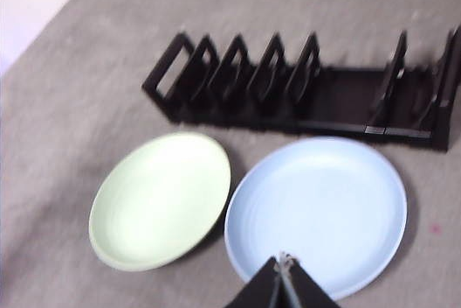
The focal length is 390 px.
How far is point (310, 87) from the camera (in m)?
0.538
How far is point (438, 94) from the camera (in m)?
0.390
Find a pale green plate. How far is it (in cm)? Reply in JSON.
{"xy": [161, 199], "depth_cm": 53.0}
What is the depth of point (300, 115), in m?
0.517
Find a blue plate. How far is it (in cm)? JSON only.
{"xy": [322, 201], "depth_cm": 45.3}
